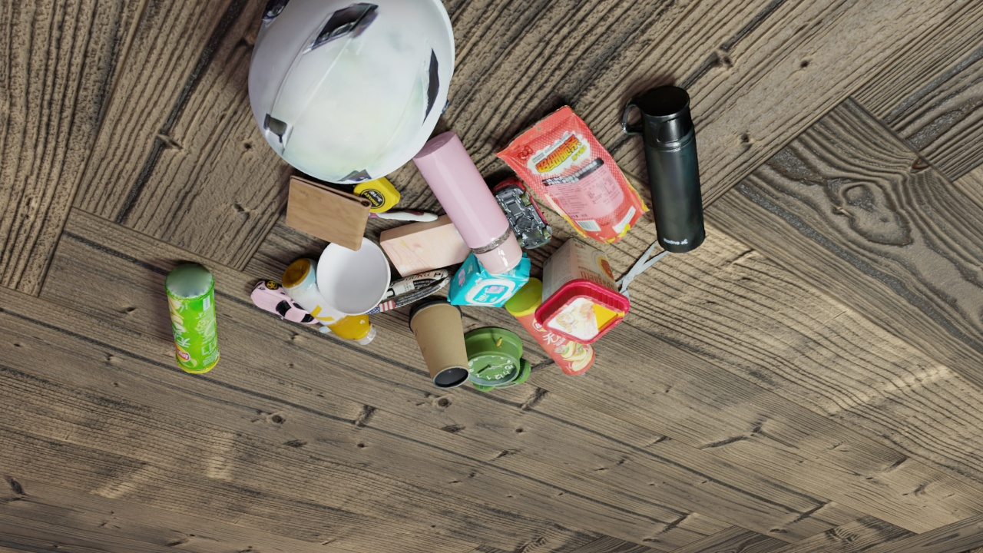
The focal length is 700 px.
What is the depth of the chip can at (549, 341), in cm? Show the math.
Opposite edges: (518, 290), (589, 367)
True size across the view ≈ 17.7 cm
Apparent size = sqrt((589 - 518)^2 + (367 - 290)^2) = 105 px
Depth = focal length * true size / apparent size = 700 * 17.7 / 105 = 118.0 cm
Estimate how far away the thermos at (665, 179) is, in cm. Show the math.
Opposite edges: (651, 88), (678, 253)
True size across the view ≈ 22.4 cm
Apparent size = sqrt((678 - 651)^2 + (253 - 88)^2) = 167 px
Depth = focal length * true size / apparent size = 700 * 22.4 / 167 = 93.9 cm
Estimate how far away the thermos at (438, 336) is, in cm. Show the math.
Opposite edges: (431, 297), (445, 388)
True size across the view ≈ 15.1 cm
Apparent size = sqrt((445 - 431)^2 + (388 - 297)^2) = 92 px
Depth = focal length * true size / apparent size = 700 * 15.1 / 92 = 114.9 cm
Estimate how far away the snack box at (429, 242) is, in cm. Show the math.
Opposite edges: (386, 255), (461, 237)
True size across the view ≈ 11.5 cm
Apparent size = sqrt((461 - 386)^2 + (255 - 237)^2) = 77 px
Depth = focal length * true size / apparent size = 700 * 11.5 / 77 = 104.5 cm
